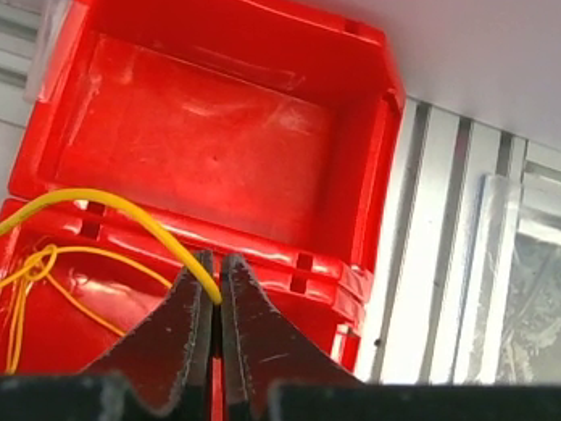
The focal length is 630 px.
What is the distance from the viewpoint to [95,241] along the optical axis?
24.1 centimetres

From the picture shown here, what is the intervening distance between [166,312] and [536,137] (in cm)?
35.4

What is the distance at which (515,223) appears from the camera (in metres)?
0.398

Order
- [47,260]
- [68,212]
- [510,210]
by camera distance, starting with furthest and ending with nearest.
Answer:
[510,210], [47,260], [68,212]

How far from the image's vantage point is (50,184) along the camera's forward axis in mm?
243

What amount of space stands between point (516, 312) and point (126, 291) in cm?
23.1

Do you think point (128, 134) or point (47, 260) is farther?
point (128, 134)

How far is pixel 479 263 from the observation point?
0.386 meters

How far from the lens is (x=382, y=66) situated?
0.315 meters

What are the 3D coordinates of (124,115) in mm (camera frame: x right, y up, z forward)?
(-83, 51, 329)

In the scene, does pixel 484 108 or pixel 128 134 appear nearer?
pixel 128 134

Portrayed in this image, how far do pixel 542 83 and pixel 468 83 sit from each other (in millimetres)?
37

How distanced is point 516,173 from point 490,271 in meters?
0.066

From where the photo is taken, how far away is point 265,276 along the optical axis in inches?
10.29

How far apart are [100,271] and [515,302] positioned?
0.243m

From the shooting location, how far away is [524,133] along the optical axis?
40.1cm

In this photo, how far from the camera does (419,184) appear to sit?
15.13 inches

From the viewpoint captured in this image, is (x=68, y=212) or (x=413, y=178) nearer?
(x=68, y=212)

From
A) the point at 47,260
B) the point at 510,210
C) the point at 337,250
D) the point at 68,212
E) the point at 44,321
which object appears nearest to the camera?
the point at 68,212

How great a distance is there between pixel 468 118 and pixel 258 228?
0.155m

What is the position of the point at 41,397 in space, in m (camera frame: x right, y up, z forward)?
(-0.013, -0.010, 0.033)

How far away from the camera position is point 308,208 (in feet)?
1.166

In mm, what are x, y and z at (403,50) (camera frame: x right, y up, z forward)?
(63, 83, 332)
